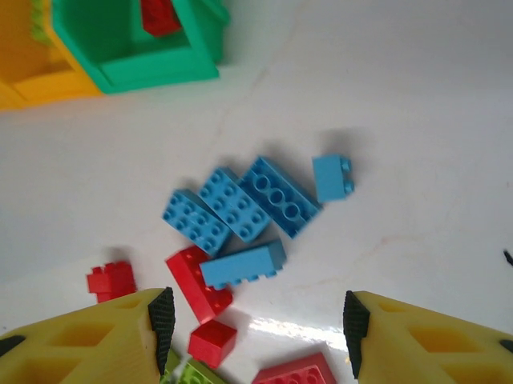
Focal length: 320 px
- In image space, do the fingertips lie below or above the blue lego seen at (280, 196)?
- below
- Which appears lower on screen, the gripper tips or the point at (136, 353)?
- the point at (136, 353)
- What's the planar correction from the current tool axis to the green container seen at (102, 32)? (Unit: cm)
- 14.0cm to the left, 7.5cm up
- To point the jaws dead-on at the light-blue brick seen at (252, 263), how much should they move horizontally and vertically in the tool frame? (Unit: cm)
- 0.5cm to the left, 8.7cm down
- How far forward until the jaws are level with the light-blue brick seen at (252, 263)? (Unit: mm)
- 124mm
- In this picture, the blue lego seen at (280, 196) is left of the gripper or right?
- right
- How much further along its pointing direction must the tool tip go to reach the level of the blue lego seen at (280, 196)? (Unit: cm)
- 14.9cm
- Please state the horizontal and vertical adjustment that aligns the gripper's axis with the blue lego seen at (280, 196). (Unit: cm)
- 1.7cm to the right, 4.1cm down
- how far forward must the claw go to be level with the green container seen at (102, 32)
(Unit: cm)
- 24.3cm
